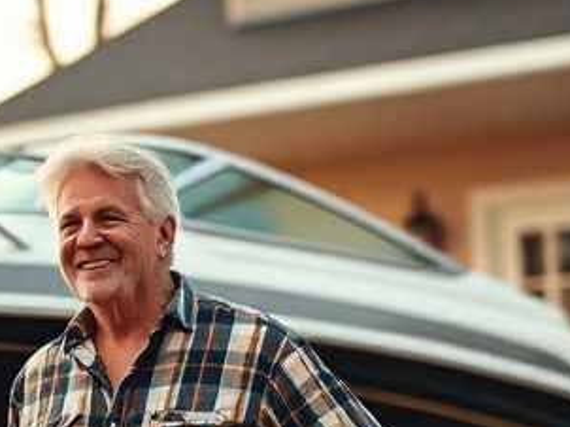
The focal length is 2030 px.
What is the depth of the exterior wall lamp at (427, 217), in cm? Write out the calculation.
Endpoints: (410, 197), (446, 246)
True size: about 38.1 cm
Apparent size = sqrt((446 - 410)^2 + (246 - 197)^2) = 61 px
Distance = focal length * true size / apparent size = 2030 * 38.1 / 61 = 1267.9 cm
